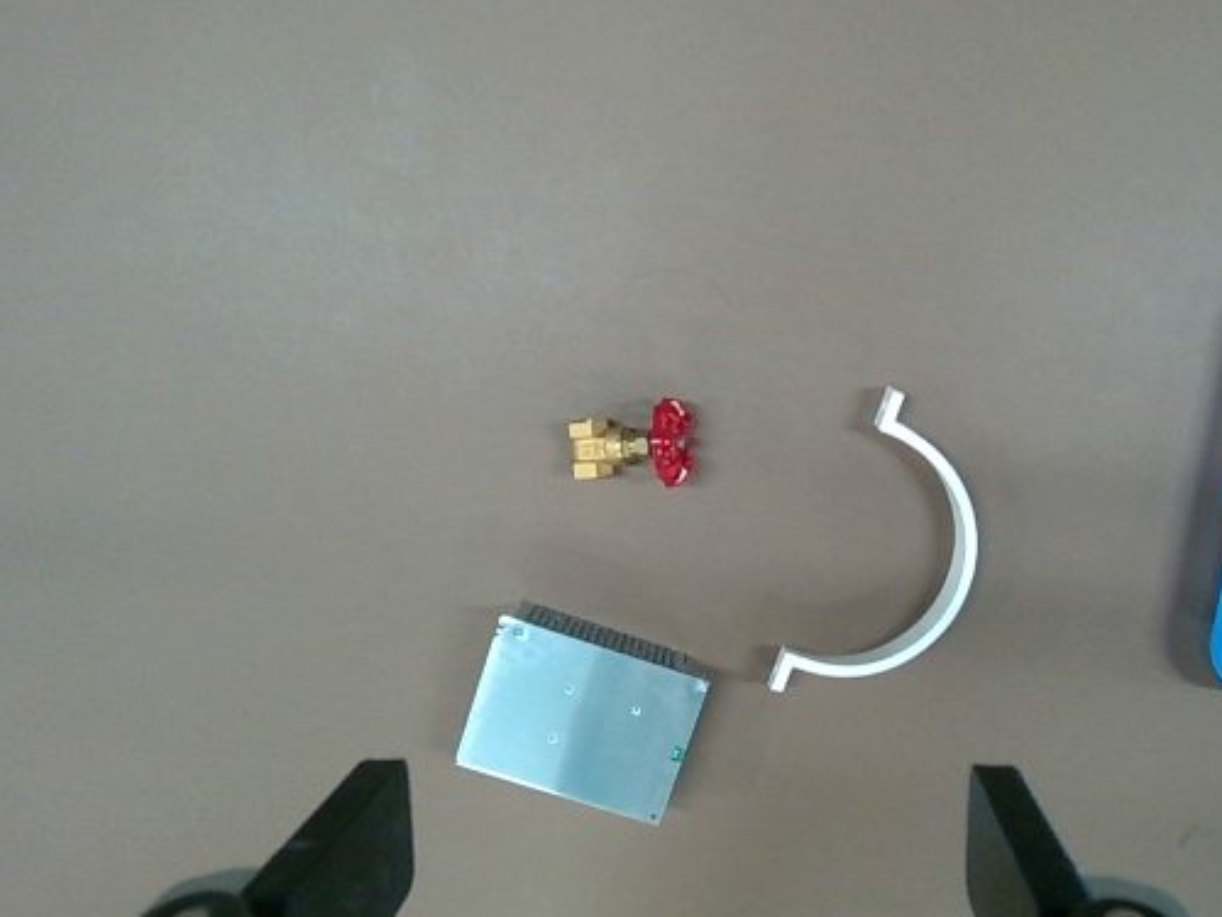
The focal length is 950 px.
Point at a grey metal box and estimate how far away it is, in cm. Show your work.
Pixel: (585, 710)
Edges: (482, 679), (687, 745)
Size in the image = sqrt((687 - 482)^2 + (745 - 679)^2) = 215 px
Physical size ≈ 12.8 cm
Distance = focal length * physical size / size in the image = 950 * 12.8 / 215 = 56.6 cm
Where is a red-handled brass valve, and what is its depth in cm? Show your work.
Pixel: (607, 446)
Edges: (573, 442), (692, 442)
Size in the image = 692 - 573 = 119 px
Physical size ≈ 7.1 cm
Distance = focal length * physical size / size in the image = 950 * 7.1 / 119 = 56.7 cm
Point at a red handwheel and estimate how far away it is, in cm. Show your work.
Pixel: (673, 446)
Edges: (672, 399), (672, 485)
Size in the image = 485 - 399 = 86 px
Physical size ≈ 4.9 cm
Distance = focal length * physical size / size in the image = 950 * 4.9 / 86 = 54.1 cm
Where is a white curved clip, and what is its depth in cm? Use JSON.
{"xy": [927, 629], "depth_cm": 58.4}
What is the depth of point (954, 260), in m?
0.577
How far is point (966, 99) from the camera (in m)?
0.566
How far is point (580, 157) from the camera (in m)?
0.560
